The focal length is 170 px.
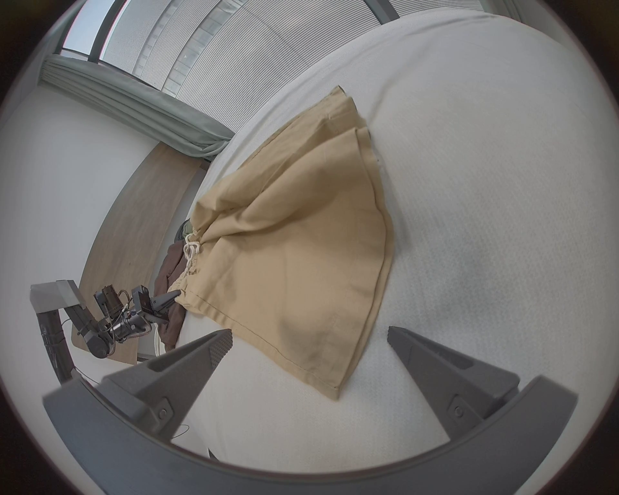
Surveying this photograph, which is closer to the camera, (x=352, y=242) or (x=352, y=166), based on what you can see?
(x=352, y=166)

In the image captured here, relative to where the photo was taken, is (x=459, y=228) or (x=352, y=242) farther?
(x=352, y=242)

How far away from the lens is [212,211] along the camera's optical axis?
0.256 m

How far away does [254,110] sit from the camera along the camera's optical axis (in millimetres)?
955

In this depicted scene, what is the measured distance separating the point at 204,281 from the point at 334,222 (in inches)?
6.82

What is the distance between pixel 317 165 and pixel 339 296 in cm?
8.2

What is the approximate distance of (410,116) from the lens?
4.18 inches

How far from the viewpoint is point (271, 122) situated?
0.398 m

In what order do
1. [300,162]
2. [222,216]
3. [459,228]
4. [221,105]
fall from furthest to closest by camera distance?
1. [221,105]
2. [222,216]
3. [300,162]
4. [459,228]

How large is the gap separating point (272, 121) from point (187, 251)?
0.412m

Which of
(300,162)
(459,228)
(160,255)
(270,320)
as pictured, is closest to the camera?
(459,228)

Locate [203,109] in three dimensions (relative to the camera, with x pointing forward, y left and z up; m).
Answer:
(0.860, 0.761, 1.005)

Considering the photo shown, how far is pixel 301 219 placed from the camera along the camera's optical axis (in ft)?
0.491

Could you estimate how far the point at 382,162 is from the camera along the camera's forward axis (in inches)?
4.43

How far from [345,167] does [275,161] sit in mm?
66

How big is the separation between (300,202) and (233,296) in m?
0.140

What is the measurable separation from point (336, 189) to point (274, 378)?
0.150m

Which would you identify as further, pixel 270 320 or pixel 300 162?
pixel 270 320

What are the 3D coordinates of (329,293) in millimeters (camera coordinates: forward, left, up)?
(108, -13, -30)

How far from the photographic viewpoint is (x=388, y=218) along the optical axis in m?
0.095

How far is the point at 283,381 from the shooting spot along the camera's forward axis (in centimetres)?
10.5

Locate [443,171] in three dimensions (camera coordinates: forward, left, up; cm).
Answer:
(8.0, -8.3, 4.7)

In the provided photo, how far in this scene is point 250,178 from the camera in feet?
0.483
